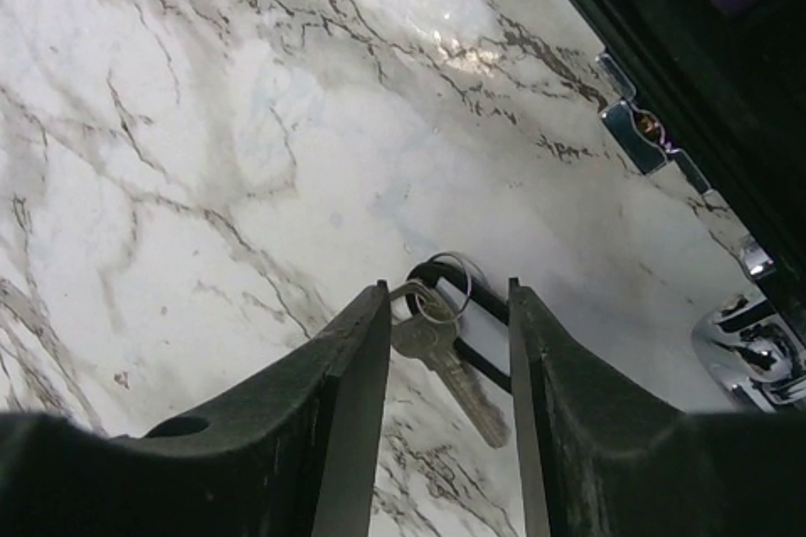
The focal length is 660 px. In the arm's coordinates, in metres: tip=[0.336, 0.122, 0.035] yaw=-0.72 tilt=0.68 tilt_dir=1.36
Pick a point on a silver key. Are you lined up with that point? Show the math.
Silver key: pixel (421, 339)
Where the gripper would land if lowered vertically: (480, 269)
Offset right in the picture ≈ -0.016 m
Offset up in the picture ≈ -0.022 m
Picture right, in the arm's axes = (cos(yaw), sin(yaw)) = (cos(-0.72), sin(-0.72)) = (0.752, -0.659)
Picture up, in the arm's axes = (-sin(yaw), cos(yaw)) = (0.659, 0.752)
Move = offset right × picture right + offset up × picture up = -0.016 × (0.752, -0.659) + (-0.022) × (0.659, 0.752) = (-0.027, -0.006) m
New position = tip + move = (0.336, 0.122) + (-0.027, -0.006) = (0.309, 0.116) m
Length of the move = √((-0.027)² + (-0.006)²) = 0.028 m
Lined up (within 0.02 m)? 0.028 ≥ 0.02, so no
